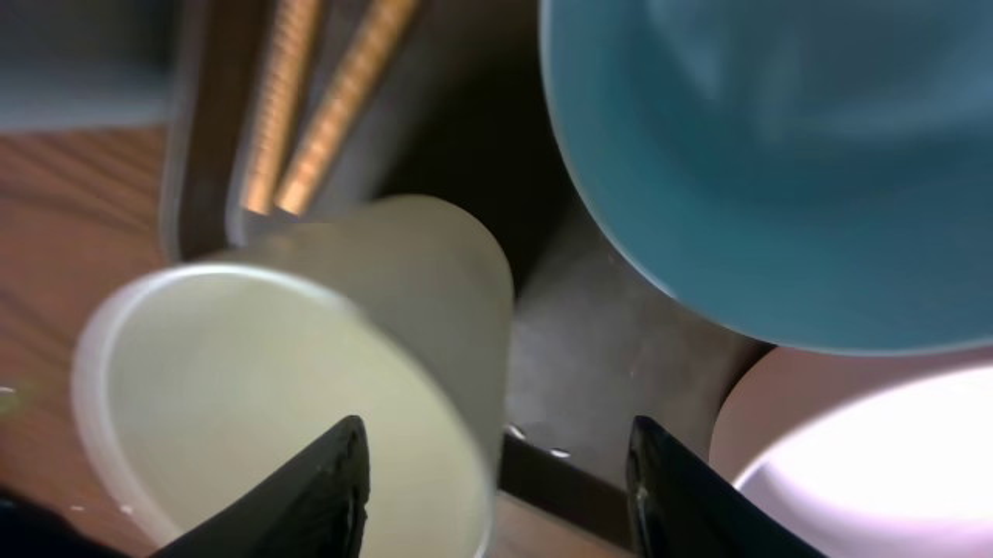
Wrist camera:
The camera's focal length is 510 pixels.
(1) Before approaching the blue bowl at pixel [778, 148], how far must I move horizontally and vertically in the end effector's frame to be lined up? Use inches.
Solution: Go 2.9 in right and 1.9 in up.
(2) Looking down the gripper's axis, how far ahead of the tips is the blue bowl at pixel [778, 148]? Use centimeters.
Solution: I'd say 5.9 cm.
